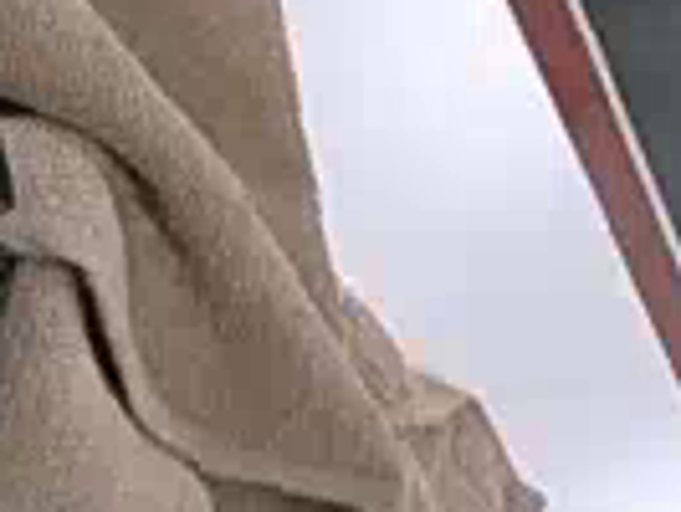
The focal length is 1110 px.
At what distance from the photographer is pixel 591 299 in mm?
650

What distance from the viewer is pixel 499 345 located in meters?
0.548

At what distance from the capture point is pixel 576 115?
298.7 centimetres

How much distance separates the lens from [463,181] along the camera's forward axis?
0.552m

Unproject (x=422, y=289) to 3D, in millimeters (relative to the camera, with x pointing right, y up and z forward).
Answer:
(37, -15, 497)

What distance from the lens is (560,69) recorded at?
2.985m

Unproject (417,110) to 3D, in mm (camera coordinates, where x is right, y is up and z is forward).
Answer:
(37, 70, 528)

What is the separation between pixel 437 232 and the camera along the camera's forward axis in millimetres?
519

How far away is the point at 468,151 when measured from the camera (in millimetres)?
563

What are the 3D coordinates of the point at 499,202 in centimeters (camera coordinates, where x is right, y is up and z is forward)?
(8.4, 2.8, 58.0)

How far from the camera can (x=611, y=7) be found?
3.490m

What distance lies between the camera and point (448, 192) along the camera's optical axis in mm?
536
